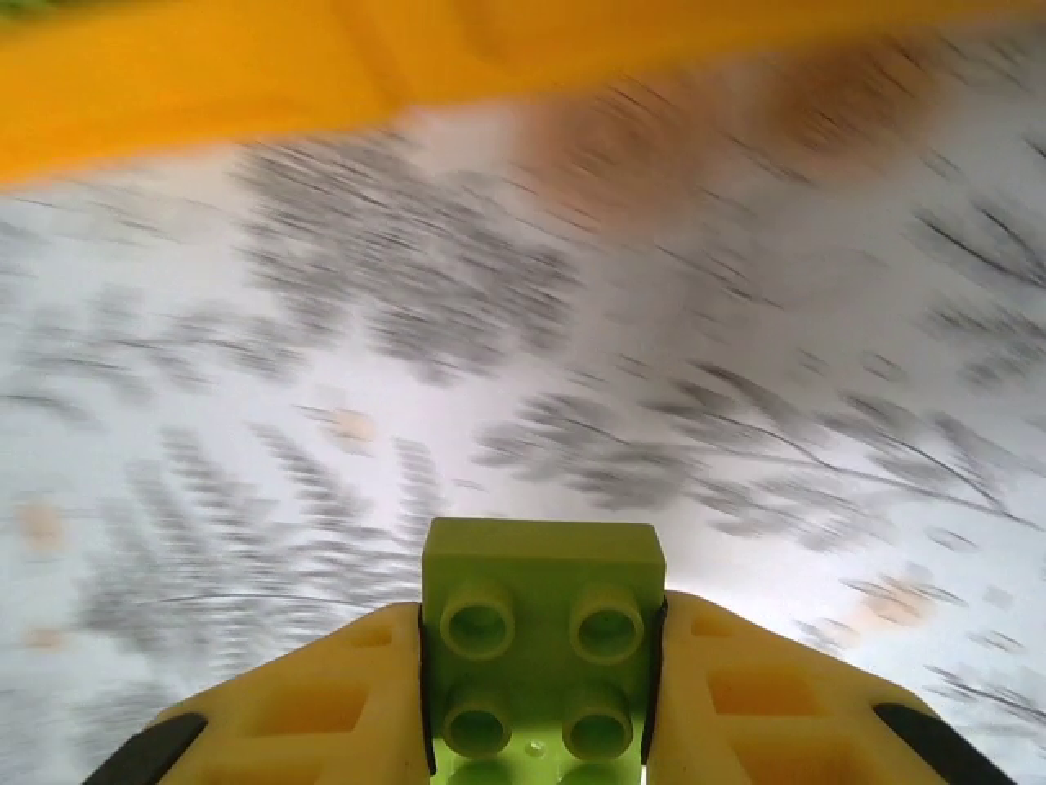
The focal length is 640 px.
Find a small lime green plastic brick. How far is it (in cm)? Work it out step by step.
Location: (540, 612)
Endpoints: (426, 650), (653, 656)
Apparent size = sqrt((653 - 426)^2 + (656 - 650)^2) = 227 px
True size ≈ 2.6 cm
Distance = focal length * true size / apparent size = 640 * 2.6 / 227 = 7.3 cm
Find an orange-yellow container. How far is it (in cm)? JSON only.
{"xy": [107, 77], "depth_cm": 15.7}
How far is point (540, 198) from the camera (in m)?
0.13
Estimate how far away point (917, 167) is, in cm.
11.2
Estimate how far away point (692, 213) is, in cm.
12.5
